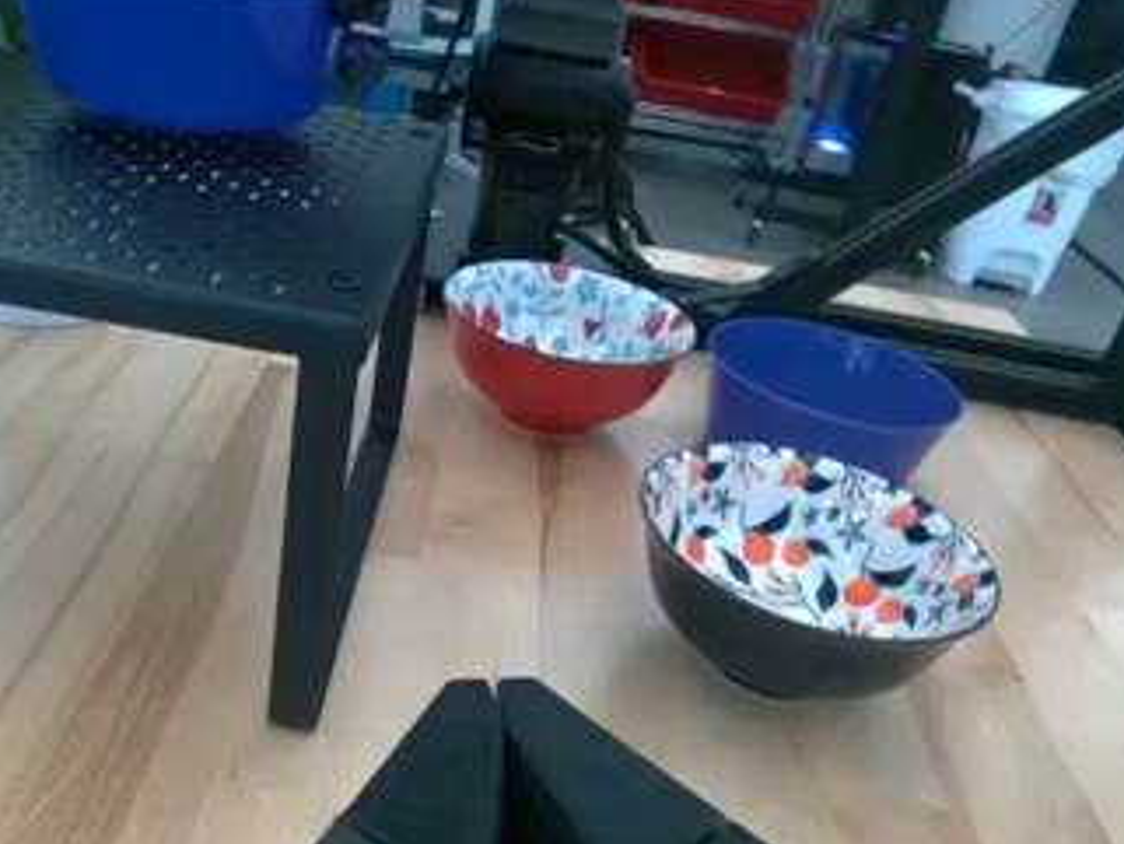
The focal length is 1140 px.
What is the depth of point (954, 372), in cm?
65.7
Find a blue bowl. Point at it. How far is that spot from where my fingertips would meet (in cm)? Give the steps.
Where the fingertips would meet: pixel (502, 741), depth ≈ 11.0 cm
Blue bowl: pixel (183, 29), depth ≈ 33.7 cm
Ahead = object depth - fingertip depth = 33.7 - 11.0 = 22.7 cm
Right of the fingertips ≈ -7.4 cm
Down from the fingertips ≈ -17.2 cm
Total distance = sqrt(ahead^2 + right^2 + down^2) = sqrt(22.7^2 + (-7.4)^2 + (-17.2)^2) = 29.4 cm
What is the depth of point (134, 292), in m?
0.27
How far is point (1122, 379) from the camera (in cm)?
63.9
